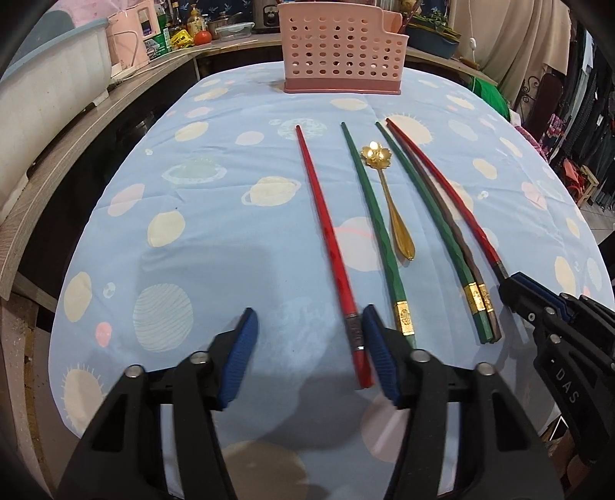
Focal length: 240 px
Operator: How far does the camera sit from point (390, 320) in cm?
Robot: 12.2cm or so.
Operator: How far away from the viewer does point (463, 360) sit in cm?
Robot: Roughly 10.5cm from the viewpoint.
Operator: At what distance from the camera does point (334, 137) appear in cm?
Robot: Roughly 21.6cm.
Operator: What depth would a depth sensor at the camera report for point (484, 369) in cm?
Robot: Point (484, 369) sits about 6.0cm away.
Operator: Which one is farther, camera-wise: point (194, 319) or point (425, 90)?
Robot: It's point (425, 90).
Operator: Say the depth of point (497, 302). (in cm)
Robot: It's about 12.2cm away.
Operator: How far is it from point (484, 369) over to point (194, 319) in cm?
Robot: It's about 14.5cm.
